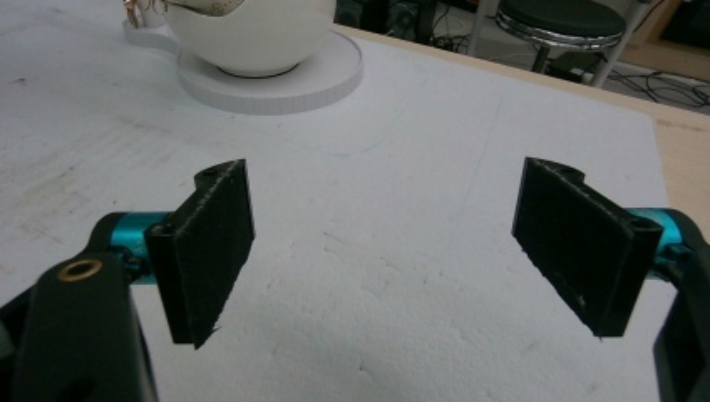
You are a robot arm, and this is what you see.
Depth-wise, the bowl at [243, 32] exceeds point [478, 225] by 35 mm.
Along the camera's viewing axis, point [118, 193] is 213 mm out.
The estimated depth of point [434, 312] from the camera is 172 mm.
